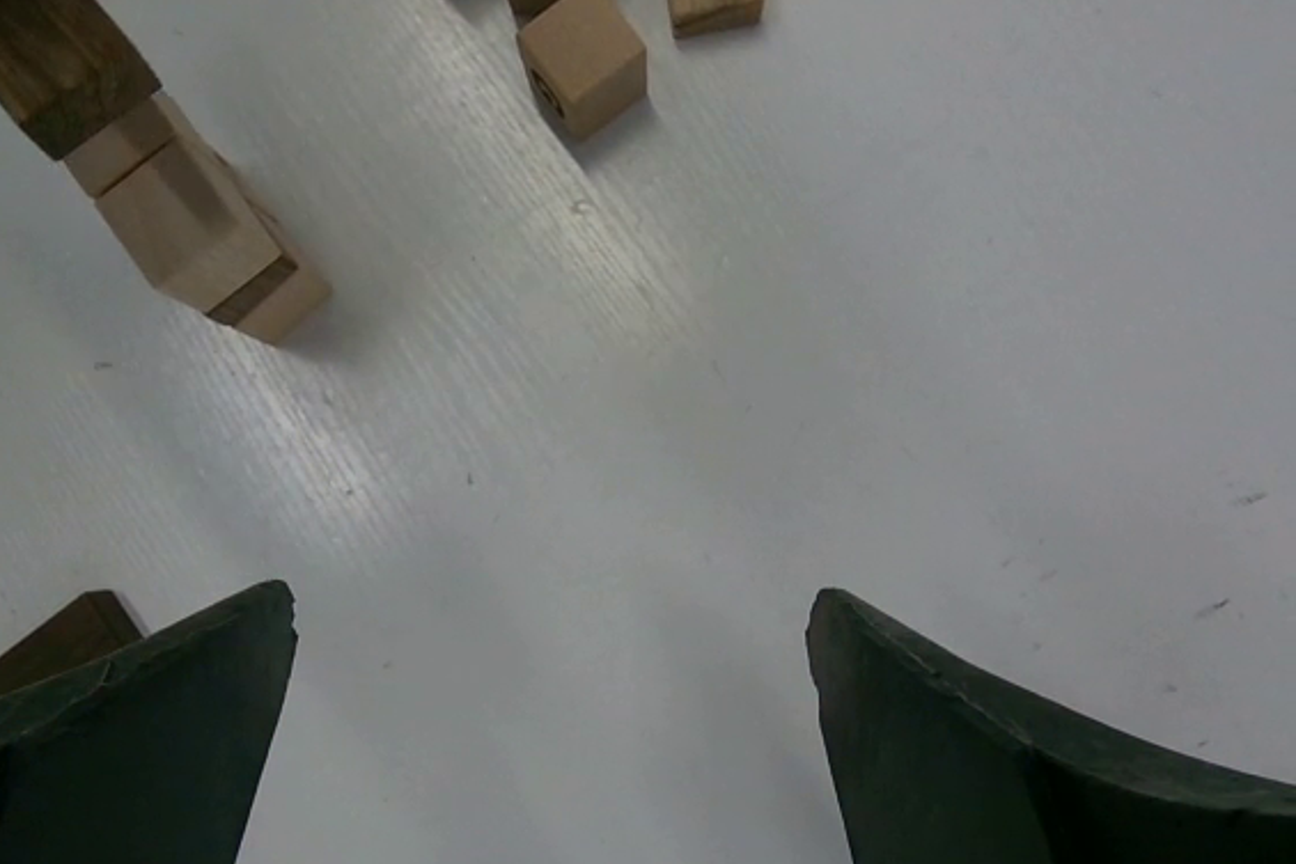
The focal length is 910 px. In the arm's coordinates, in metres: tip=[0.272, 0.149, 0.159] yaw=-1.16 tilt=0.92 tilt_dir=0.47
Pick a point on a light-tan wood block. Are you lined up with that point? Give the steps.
Light-tan wood block: at (182, 218)
Where the gripper would land if it went straight down: (606, 570)
Gap right in the picture ~ -0.107 m
Gap up in the picture ~ 0.095 m
Picture right, in the arm's axes = (cos(yaw), sin(yaw)) = (cos(-1.16), sin(-1.16)) = (0.399, -0.917)
Picture up, in the arm's axes = (-sin(yaw), cos(yaw)) = (0.917, 0.399)
Move = gap right * picture right + gap up * picture up = -0.107 * (0.399, -0.917) + 0.095 * (0.917, 0.399) = (0.044, 0.136) m
Target = tip + move = (0.272, 0.149) + (0.044, 0.136) = (0.316, 0.285) m
Distance to move = sqrt(0.044**2 + 0.136**2) = 0.143 m
Lined up (within 0.02 m)? 0.143 >= 0.02, so no
